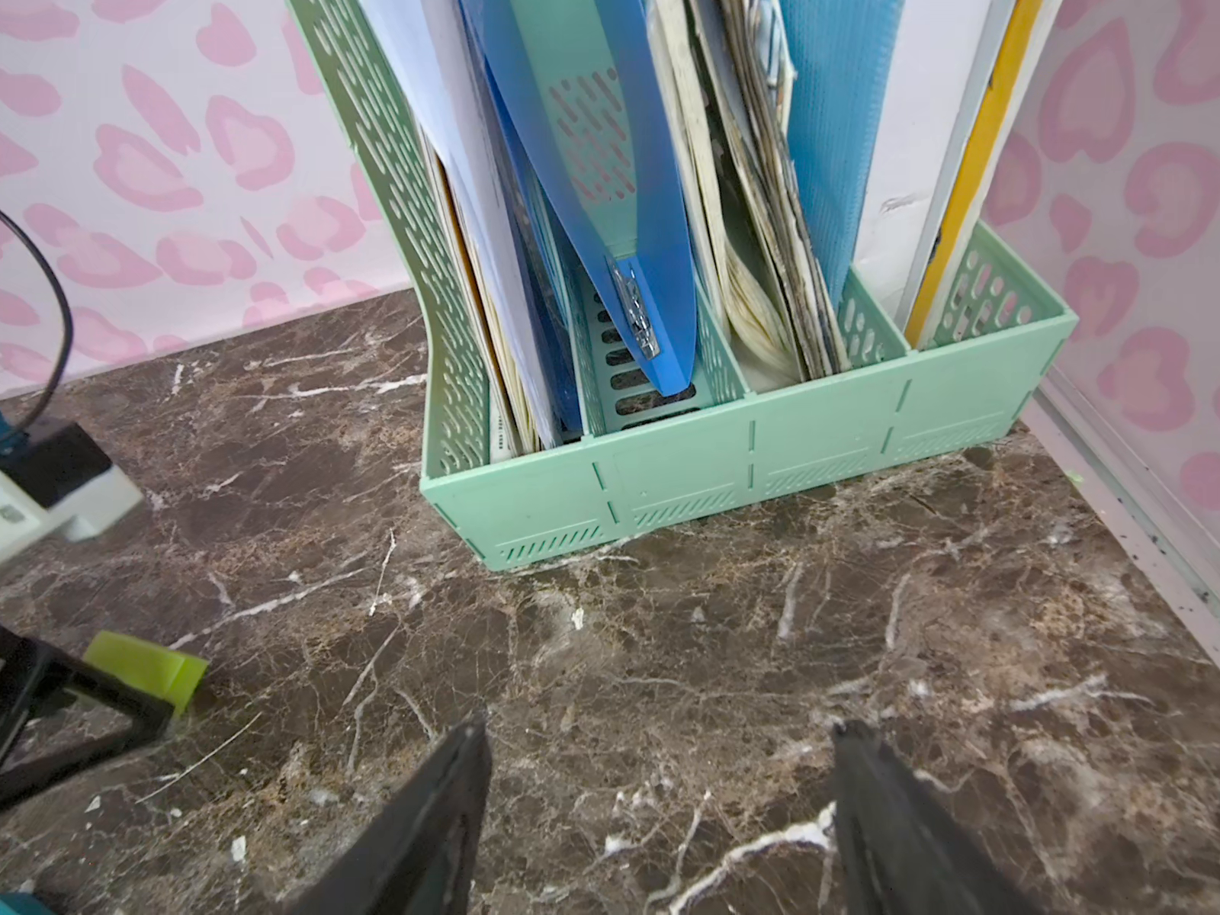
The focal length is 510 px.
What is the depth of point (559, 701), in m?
0.268
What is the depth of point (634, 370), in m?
0.383
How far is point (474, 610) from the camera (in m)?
0.302
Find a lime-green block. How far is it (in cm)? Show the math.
Pixel: (155, 669)
Opposite edges: (98, 633), (193, 690)
Apparent size = √((193 - 98)² + (690 - 633)²) = 111 px
Real size ≈ 5.8 cm
Distance from the camera = focal length · real size / apparent size = 510 · 5.8 / 111 = 26.6 cm
